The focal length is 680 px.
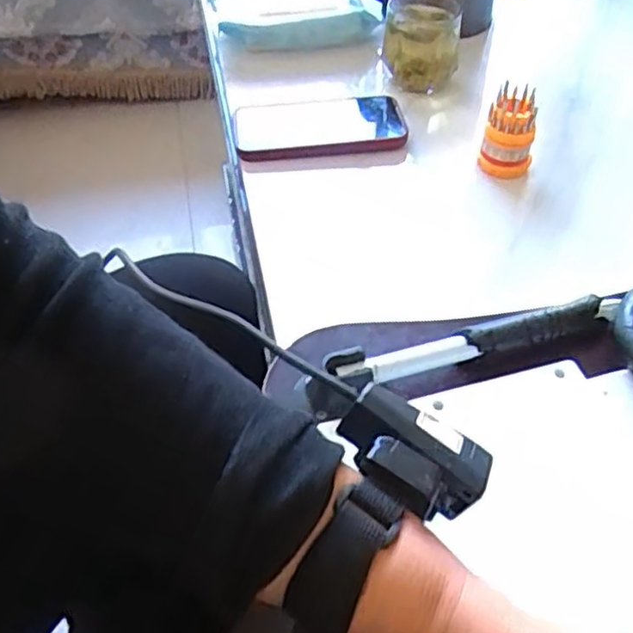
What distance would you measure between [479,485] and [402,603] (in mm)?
62

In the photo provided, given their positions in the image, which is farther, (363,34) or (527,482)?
(363,34)

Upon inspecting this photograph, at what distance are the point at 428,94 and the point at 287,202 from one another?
203mm

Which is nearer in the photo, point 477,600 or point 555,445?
point 477,600

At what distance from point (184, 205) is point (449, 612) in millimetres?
1176

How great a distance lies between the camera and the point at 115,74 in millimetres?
1449

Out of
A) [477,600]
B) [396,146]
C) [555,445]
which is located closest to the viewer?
[477,600]

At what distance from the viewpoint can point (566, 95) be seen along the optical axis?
0.716 metres

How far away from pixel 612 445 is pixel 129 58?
1331 millimetres

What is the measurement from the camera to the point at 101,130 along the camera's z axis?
1.449m

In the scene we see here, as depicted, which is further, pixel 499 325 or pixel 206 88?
pixel 206 88

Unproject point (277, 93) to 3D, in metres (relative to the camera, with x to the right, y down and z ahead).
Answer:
(-0.046, -0.266, 0.788)

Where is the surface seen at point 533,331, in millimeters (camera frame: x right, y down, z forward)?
(145, 10, 441)

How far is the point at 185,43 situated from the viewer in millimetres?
1399

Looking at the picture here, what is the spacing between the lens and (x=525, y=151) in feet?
1.896

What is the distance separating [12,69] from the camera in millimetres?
1411

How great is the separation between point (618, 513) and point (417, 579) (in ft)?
0.643

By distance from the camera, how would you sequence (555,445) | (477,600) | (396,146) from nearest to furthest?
(477,600) < (555,445) < (396,146)

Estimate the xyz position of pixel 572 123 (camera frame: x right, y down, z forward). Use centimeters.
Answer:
(27.4, -20.7, 68.2)

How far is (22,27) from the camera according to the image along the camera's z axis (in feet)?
4.155

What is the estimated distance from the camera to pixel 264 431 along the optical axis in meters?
0.290

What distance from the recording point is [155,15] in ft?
4.449
